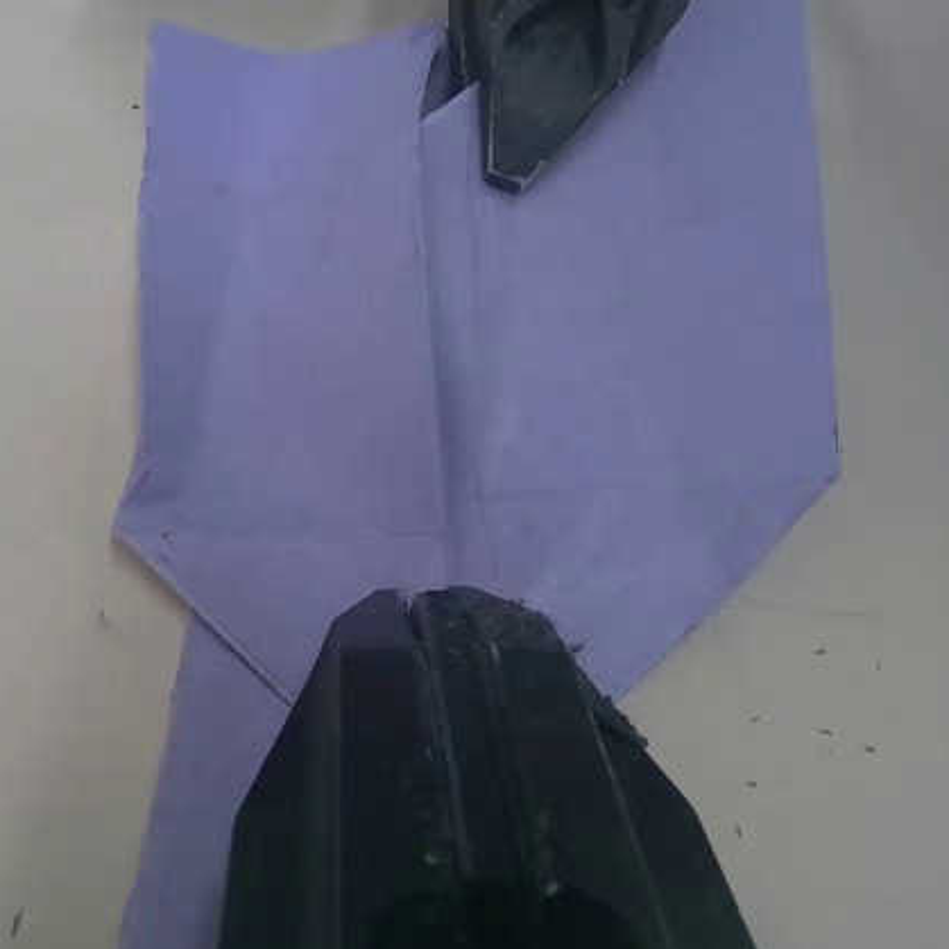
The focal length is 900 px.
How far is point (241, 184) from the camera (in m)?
0.121
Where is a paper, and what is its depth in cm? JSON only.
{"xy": [551, 397], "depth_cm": 10.7}
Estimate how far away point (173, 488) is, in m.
0.103
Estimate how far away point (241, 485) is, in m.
0.103
